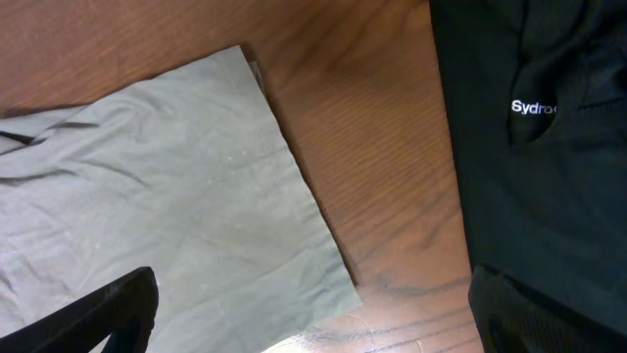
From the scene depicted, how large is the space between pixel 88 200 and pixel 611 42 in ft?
1.500

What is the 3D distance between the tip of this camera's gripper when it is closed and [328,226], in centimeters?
19.0

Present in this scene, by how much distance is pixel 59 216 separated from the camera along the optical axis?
297 millimetres

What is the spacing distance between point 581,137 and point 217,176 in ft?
1.029

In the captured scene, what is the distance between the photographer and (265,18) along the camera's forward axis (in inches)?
11.50

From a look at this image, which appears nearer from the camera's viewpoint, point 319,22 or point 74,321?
point 74,321

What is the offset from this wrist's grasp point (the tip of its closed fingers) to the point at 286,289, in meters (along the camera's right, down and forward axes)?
(-0.021, 0.068, 0.190)

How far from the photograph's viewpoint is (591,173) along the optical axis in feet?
0.859

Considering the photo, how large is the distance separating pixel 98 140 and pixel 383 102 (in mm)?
268

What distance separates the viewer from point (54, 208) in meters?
0.298

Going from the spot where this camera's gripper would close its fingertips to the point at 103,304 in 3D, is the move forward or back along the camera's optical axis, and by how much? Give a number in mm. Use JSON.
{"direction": "back", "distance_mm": 21}

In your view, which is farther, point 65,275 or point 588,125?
point 65,275

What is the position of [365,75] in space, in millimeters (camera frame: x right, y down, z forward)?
(50, -89, 285)

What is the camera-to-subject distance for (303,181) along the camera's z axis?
0.938 ft

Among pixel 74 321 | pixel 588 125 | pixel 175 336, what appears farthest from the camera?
pixel 175 336

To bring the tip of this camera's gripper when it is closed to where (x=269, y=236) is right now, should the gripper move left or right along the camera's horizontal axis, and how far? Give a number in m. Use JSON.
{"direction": "left", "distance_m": 0.036}

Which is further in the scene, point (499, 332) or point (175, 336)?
point (175, 336)

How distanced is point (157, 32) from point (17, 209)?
215mm

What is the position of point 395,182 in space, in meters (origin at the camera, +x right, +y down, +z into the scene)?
(0.075, 0.007, 0.281)

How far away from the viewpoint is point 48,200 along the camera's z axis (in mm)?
299

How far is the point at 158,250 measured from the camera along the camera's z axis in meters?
0.292

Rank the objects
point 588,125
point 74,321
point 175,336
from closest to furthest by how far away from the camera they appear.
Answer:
point 74,321 → point 588,125 → point 175,336

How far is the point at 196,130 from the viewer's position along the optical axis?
0.292 meters

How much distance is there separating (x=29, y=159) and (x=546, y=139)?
0.463m

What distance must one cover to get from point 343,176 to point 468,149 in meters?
0.111

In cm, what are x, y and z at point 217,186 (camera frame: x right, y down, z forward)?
(-8.5, 1.1, 29.0)

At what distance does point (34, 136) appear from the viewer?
0.302 m
